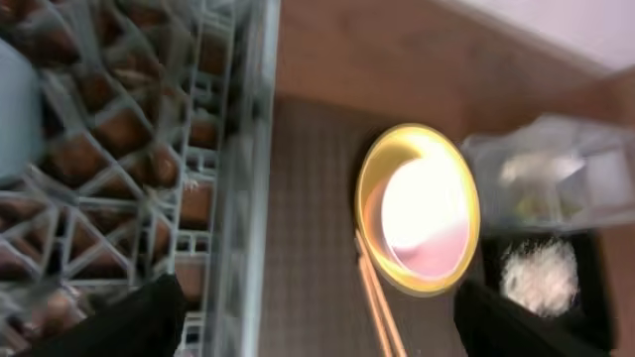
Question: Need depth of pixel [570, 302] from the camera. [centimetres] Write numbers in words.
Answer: fifty-one centimetres

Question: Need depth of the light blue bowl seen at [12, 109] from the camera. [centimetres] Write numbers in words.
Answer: fifteen centimetres

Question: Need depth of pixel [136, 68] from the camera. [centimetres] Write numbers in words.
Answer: twenty-six centimetres

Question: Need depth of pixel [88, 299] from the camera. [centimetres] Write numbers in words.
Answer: twenty-two centimetres

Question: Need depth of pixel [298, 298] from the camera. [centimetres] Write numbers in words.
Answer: thirty centimetres

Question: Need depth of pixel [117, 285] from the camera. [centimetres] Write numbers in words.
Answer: twenty-two centimetres

